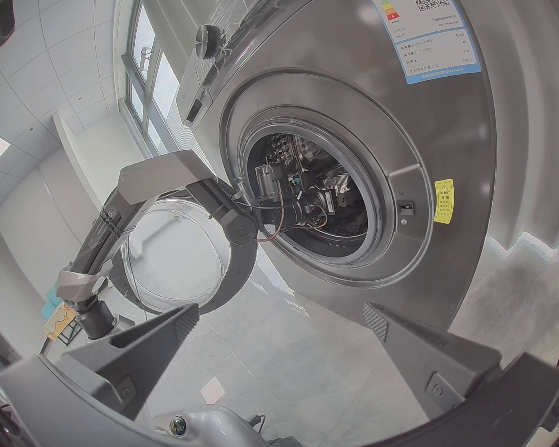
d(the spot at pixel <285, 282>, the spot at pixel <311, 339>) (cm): 25.9
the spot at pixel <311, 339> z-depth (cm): 53.9
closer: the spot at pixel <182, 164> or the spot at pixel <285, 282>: spot at pixel <182, 164>
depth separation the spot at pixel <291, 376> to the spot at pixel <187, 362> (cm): 16.9
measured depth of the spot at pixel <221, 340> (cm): 68.1
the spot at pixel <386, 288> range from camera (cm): 30.0
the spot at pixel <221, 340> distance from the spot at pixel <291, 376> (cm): 37.1
